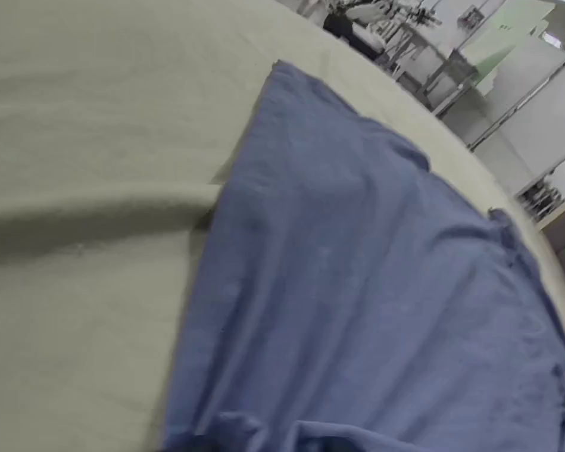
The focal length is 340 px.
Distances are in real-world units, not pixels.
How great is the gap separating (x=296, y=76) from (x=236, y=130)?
0.184 m

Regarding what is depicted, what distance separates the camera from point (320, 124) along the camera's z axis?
298 mm

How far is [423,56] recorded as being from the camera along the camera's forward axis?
440.8cm

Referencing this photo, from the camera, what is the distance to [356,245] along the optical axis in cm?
21.0

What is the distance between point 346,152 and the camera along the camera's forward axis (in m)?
0.283

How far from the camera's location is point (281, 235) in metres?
0.169

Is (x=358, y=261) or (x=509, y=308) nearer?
(x=358, y=261)

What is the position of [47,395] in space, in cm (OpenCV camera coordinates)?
(-7.0, 4.7, 7.5)

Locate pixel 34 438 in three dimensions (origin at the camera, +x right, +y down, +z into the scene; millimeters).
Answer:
(-71, 56, 65)

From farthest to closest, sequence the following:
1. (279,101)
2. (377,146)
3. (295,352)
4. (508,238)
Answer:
(508,238)
(377,146)
(279,101)
(295,352)

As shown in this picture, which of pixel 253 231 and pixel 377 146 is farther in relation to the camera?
pixel 377 146

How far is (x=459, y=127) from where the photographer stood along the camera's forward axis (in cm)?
375.9

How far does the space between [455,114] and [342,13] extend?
185.0 centimetres

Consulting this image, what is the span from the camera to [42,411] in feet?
0.233

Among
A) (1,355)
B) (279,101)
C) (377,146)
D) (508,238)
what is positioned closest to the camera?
(1,355)

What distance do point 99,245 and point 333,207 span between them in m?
0.144

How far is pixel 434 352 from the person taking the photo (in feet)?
0.645

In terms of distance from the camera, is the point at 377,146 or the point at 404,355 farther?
the point at 377,146

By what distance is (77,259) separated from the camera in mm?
109

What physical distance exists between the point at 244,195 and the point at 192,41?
0.758ft

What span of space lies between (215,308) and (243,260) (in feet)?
0.092

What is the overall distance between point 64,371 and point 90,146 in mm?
110

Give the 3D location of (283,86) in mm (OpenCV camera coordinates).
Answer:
(2, -140, 324)
